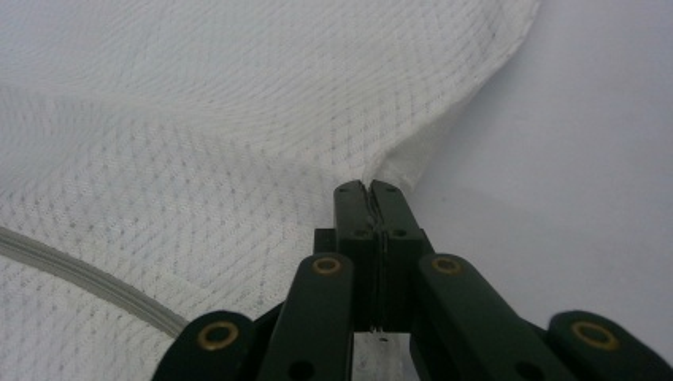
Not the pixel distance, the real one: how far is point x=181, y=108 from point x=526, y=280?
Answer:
Roughly 17.1 cm.
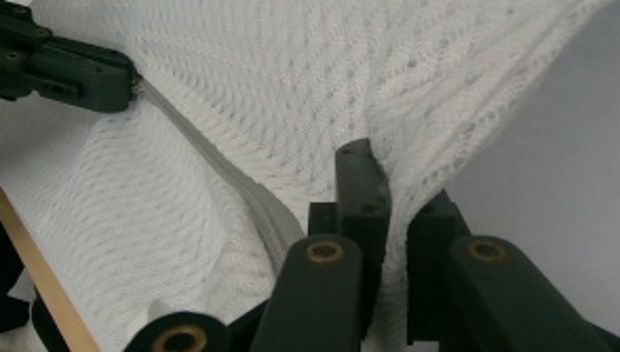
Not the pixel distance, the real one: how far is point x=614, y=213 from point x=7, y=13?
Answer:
Roughly 26.7 cm.
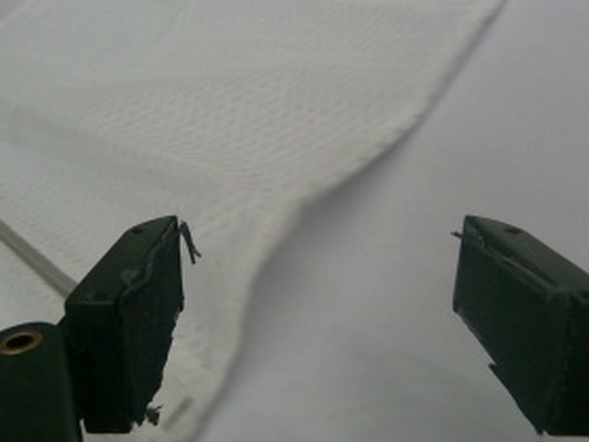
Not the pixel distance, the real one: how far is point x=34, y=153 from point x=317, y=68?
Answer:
Roughly 17.1 cm.
